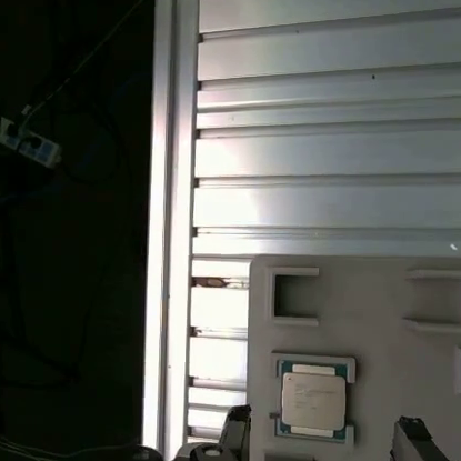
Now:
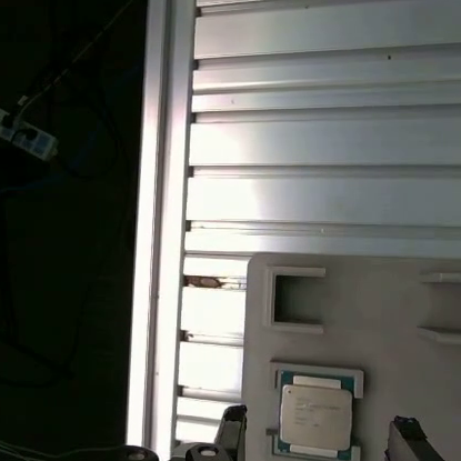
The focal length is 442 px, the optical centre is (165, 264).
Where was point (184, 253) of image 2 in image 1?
[192, 257]
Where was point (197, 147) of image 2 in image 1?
[201, 160]
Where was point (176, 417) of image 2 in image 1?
[187, 405]
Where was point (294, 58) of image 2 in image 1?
[288, 79]
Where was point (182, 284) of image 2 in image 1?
[191, 285]
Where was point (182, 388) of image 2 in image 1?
[193, 379]
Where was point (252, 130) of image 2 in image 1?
[252, 144]
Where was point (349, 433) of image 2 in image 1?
[343, 415]
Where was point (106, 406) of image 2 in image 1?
[113, 405]
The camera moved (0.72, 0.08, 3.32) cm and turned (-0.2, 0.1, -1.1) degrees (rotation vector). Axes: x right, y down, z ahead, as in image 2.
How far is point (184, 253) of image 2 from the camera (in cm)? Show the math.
Match in image 1: (192, 257)
Lens distortion: small
With the camera's turn undone = (192, 257) rotated by (0.2, -0.1, 1.1) degrees = (191, 256)
Parallax in x = 191 - 184 = 7 px, too small to triangulate
Depth ≈ 31.9 cm
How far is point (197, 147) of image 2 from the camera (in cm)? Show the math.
Match in image 1: (201, 160)
Lens distortion: small
With the camera's turn undone = (201, 160) rotated by (0.2, -0.1, 1.1) degrees = (202, 159)
Parallax in y = 159 - 147 = 12 px
Pixels from centre = 159 - 264 = -105 px
Depth = (focal length × move down - pixels from centre × move ahead) / parallax = (442 × 0.08 - (-105) × 3.32) / 12 = (35.36 - (-348.6)) / 12 = 383.96 / 12 = 32.0 cm
